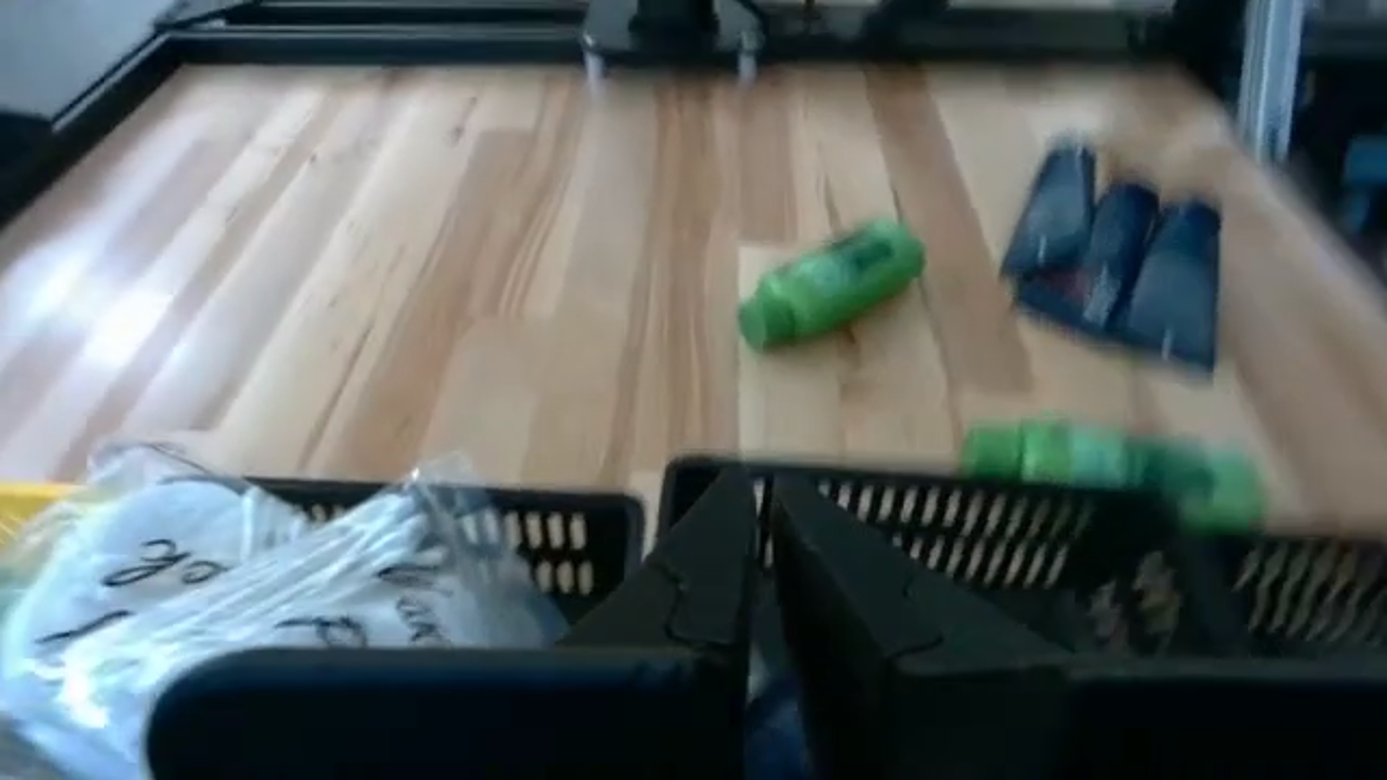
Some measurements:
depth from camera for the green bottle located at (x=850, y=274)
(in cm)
approx. 32.5 cm
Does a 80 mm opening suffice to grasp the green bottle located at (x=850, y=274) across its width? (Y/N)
Y
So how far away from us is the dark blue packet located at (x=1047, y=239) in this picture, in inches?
approx. 13.6 in
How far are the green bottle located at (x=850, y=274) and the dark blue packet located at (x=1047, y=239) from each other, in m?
approx. 0.107 m
